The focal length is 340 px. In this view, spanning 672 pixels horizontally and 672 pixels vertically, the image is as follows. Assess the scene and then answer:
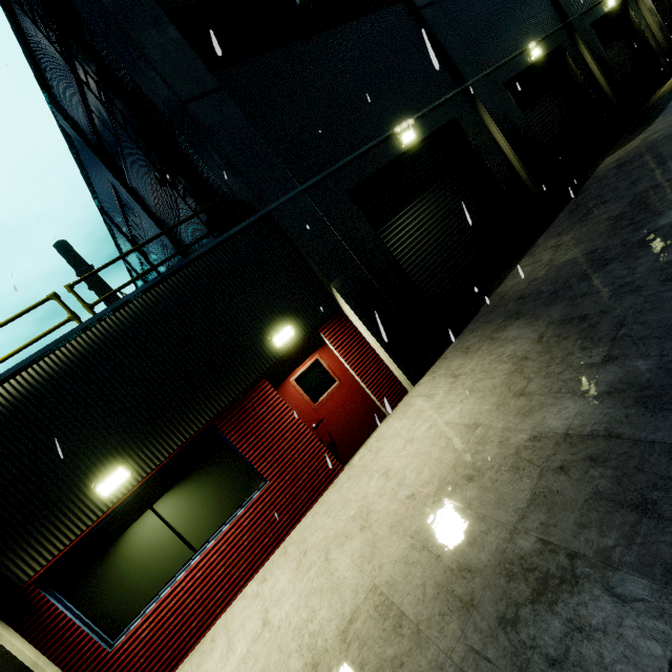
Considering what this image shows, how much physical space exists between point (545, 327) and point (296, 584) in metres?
5.74

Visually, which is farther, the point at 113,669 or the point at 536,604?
the point at 113,669

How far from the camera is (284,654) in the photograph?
395 centimetres

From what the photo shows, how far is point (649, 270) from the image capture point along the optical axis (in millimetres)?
5230

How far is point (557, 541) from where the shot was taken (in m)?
2.96

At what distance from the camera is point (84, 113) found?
11430mm

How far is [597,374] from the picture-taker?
13.8 ft

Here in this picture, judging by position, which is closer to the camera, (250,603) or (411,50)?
(250,603)

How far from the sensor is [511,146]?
1045 centimetres

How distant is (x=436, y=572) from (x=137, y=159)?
43.2 ft

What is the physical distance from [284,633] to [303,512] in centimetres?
216

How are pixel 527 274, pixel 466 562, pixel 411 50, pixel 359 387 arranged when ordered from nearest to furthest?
pixel 466 562 < pixel 359 387 < pixel 527 274 < pixel 411 50

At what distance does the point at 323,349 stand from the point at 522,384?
3.75 metres

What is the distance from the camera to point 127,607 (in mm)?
5168

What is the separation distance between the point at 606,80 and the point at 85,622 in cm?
2257

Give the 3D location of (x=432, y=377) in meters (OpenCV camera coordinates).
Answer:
(2.09, 0.90, 7.32)

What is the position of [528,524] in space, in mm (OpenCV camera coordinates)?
(1864, 1823, 3250)

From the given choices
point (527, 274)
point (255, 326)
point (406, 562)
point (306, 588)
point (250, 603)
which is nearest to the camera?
point (406, 562)

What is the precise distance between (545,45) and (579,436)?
15948 millimetres

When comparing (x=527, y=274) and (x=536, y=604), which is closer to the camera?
(x=536, y=604)

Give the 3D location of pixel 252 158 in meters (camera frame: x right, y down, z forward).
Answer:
(-1.71, -3.65, 6.89)

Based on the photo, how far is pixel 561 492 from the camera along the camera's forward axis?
129 inches

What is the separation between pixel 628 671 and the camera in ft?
6.82
